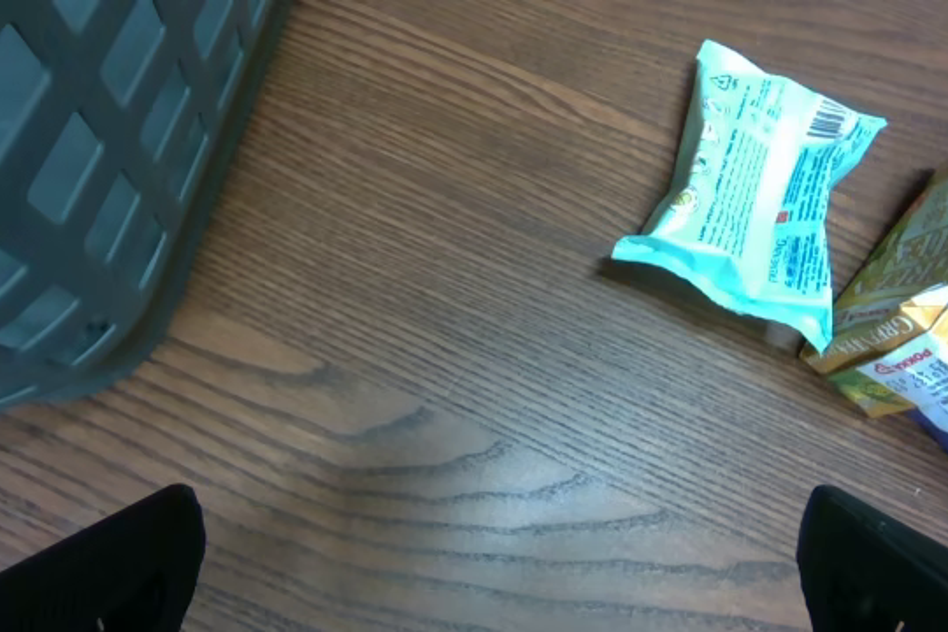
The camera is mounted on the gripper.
Question: Find the left/right offset of the teal packet at (776,141) relative to the tips of the gripper. Report lengths in m.
Answer: 0.118 metres right.

Question: Check the distance from my fingertips to the large grey plastic basket at (93,90). Report lengths in m.
Answer: 0.122 metres.

Question: How far to go forward till I'm level with the barcode at (831,114) in m?
Answer: 0.183 metres.

